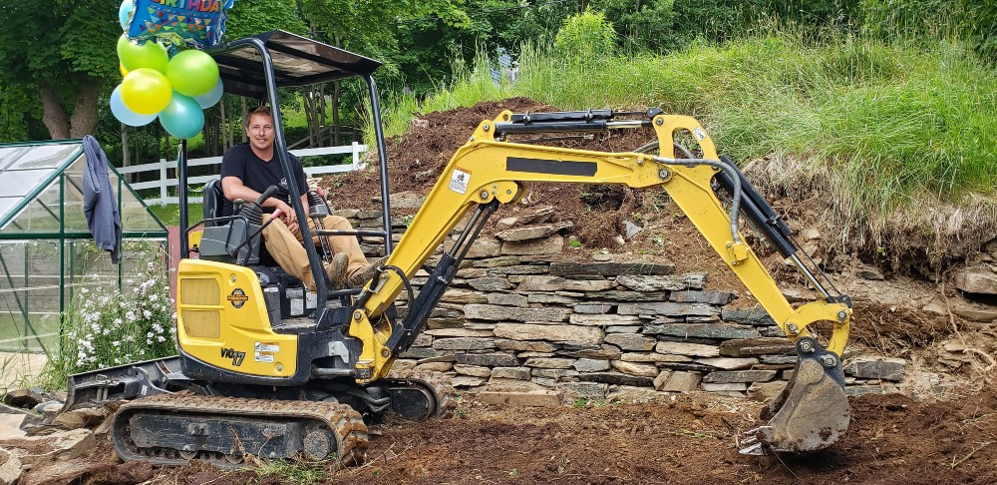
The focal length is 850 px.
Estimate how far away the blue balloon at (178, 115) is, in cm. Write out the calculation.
Edges: (164, 109), (201, 132)
True size ≈ 27.5 cm
Size in pixels = √((201 - 164)² + (132 - 109)²) = 44 px
Distance = focal length · true size / size in pixels = 850 · 27.5 / 44 = 531.2 cm
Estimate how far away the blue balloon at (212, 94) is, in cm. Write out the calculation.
Edges: (197, 102), (223, 82)
True size ≈ 21.5 cm
Size in pixels = √((223 - 197)² + (102 - 82)²) = 33 px
Distance = focal length · true size / size in pixels = 850 · 21.5 / 33 = 553.8 cm
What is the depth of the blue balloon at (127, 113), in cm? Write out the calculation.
Edges: (111, 93), (150, 123)
True size ≈ 30.5 cm
Size in pixels = √((150 - 111)² + (123 - 93)²) = 49 px
Distance = focal length · true size / size in pixels = 850 · 30.5 / 49 = 529.1 cm
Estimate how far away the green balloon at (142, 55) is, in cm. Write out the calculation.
Edges: (116, 49), (169, 60)
True size ≈ 33.3 cm
Size in pixels = √((169 - 116)² + (60 - 49)²) = 54 px
Distance = focal length · true size / size in pixels = 850 · 33.3 / 54 = 524.2 cm
